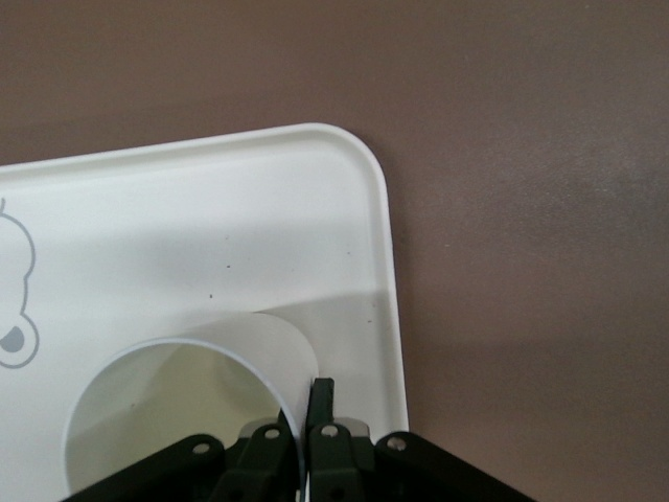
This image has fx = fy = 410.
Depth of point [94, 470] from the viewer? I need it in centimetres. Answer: About 13.9 cm
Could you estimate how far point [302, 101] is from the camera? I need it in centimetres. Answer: About 19.0 cm
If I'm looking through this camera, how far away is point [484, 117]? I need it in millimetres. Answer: About 182 mm
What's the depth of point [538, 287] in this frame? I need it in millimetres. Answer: About 183 mm
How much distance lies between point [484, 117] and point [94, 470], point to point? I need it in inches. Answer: About 8.2 in
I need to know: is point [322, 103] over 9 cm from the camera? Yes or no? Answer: Yes
